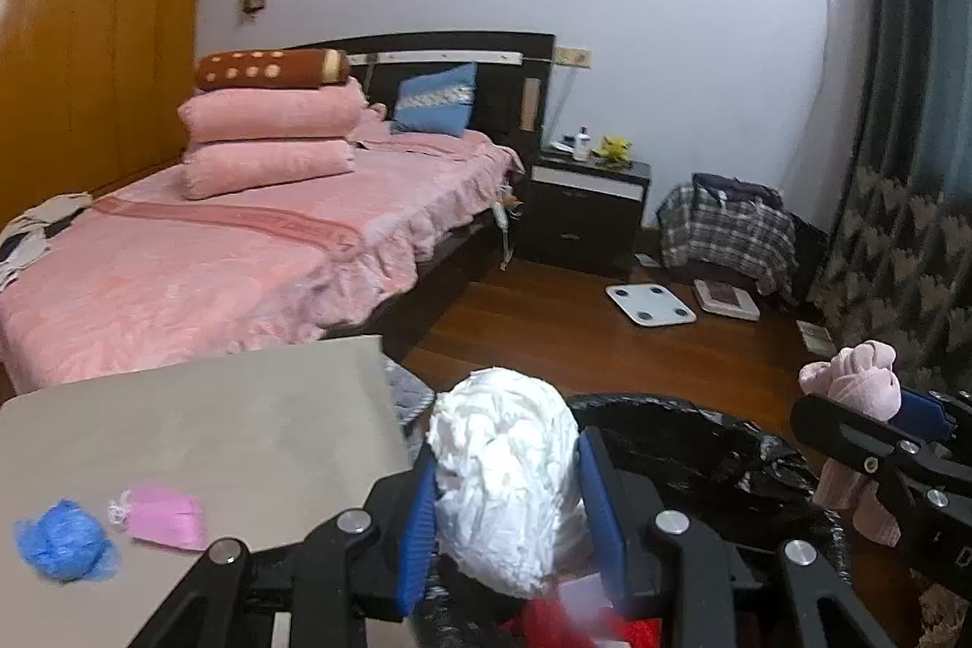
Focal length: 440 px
Question: In this picture, how far from the camera is the pink cloth near column 860, row 388 (m)?
Answer: 0.112

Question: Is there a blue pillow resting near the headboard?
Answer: Yes, there is.

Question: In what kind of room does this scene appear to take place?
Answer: The scene appears to take place in a bedroom.

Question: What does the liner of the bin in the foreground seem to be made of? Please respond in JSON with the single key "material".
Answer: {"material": "plastic"}

